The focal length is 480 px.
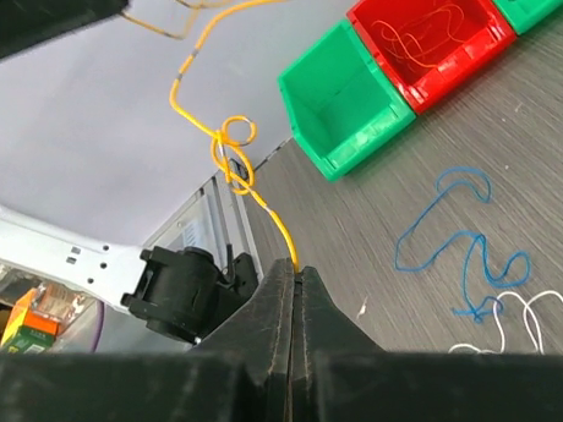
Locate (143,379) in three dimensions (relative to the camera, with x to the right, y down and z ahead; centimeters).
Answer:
(-1.0, 1.2, 3.4)

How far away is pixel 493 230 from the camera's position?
40.3 centimetres

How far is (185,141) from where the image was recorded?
0.757 meters

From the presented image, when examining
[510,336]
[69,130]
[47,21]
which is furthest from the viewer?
[69,130]

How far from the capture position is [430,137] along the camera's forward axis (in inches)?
19.96

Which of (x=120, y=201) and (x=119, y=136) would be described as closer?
(x=119, y=136)

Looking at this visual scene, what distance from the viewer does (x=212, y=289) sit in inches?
19.25

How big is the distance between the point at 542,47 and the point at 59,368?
1.753 feet

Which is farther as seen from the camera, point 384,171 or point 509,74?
point 384,171

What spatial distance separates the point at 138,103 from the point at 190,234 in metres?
0.212

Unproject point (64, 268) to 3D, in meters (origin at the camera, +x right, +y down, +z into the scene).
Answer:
(-0.204, 0.054, 0.459)

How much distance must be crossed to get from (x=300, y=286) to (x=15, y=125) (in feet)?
2.297

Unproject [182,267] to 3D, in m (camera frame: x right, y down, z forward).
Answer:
(-0.096, 0.055, 0.476)

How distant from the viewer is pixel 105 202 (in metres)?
0.801

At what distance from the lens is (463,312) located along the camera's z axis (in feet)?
1.266

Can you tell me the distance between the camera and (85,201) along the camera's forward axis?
0.792 meters

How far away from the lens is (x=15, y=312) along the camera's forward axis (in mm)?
949

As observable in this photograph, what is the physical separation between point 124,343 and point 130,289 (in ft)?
1.076

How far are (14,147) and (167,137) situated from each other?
217mm

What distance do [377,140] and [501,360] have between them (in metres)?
0.497

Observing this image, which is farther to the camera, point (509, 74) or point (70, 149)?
point (70, 149)

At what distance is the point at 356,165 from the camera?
1.788ft

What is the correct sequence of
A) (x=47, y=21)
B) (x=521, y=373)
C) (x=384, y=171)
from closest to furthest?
(x=521, y=373) → (x=47, y=21) → (x=384, y=171)
